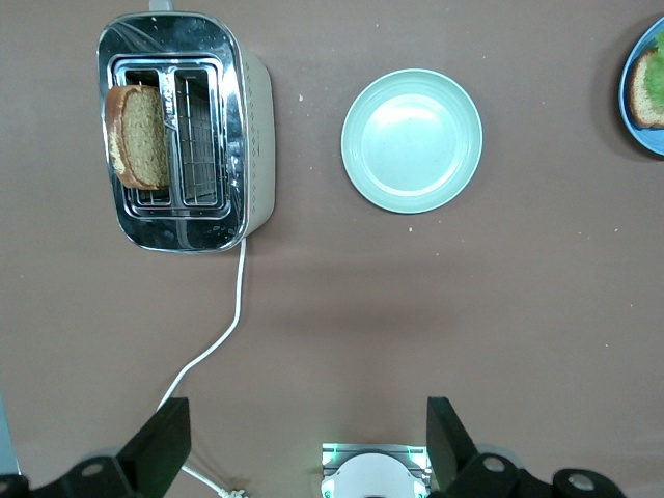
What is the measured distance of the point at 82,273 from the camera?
657 millimetres

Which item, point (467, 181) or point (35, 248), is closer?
point (467, 181)

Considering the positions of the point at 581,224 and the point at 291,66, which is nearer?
the point at 291,66

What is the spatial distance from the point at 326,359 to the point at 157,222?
365mm

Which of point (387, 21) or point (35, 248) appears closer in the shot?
point (387, 21)

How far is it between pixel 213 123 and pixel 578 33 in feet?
1.672

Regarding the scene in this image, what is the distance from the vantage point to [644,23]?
54.4 cm

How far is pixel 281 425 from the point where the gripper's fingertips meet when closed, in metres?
0.604

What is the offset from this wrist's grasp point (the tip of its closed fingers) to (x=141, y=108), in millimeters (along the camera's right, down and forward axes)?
(-187, -210, 242)

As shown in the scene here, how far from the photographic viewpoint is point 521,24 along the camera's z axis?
549 millimetres

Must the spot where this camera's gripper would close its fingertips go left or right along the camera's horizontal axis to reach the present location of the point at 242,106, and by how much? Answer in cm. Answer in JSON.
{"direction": "left", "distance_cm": 8.6}

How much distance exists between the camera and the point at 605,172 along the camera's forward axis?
591 mm

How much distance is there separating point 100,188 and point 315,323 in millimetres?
400

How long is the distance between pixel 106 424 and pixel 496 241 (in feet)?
2.463

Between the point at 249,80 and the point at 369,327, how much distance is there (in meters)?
0.410

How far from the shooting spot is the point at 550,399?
2.225ft

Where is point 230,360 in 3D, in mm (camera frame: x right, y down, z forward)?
(-178, 183, 684)

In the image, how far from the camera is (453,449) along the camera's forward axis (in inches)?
4.52

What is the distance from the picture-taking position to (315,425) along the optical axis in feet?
2.321

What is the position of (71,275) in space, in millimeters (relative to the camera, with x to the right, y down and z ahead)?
(-437, 36, 659)

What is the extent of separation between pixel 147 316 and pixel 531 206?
0.640m

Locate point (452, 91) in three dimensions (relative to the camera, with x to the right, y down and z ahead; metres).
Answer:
(0.163, -0.225, 0.556)

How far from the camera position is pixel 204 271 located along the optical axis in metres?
0.648

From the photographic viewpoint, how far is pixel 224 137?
0.418 m

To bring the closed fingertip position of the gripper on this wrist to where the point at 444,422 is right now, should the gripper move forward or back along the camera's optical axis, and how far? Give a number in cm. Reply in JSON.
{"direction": "back", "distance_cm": 3.7}
